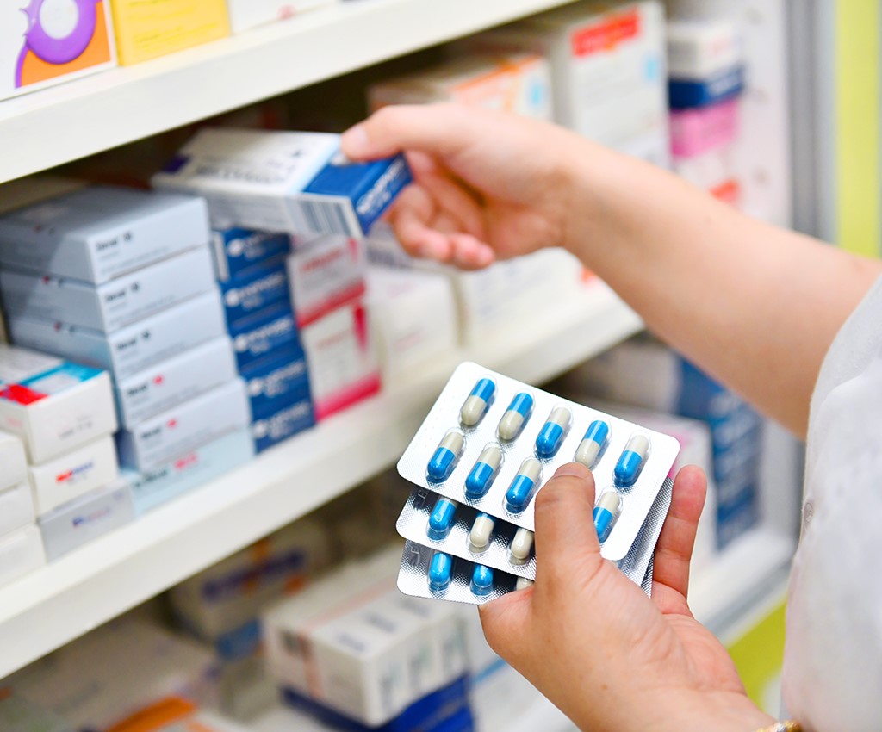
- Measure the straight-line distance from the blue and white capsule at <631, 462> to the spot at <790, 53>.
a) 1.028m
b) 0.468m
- b) 0.468m
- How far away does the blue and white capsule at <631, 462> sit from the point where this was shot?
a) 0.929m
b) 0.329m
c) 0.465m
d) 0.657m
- d) 0.657m
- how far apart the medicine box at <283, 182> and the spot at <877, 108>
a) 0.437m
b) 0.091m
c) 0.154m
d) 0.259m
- a) 0.437m
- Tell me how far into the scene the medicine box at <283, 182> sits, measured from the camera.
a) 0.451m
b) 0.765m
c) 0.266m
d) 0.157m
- b) 0.765m
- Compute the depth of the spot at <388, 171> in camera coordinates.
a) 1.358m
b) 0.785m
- b) 0.785m
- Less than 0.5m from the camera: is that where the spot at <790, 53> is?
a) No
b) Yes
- a) No
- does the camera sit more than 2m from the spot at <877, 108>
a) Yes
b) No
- b) No
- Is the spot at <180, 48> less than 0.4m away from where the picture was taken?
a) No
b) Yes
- a) No
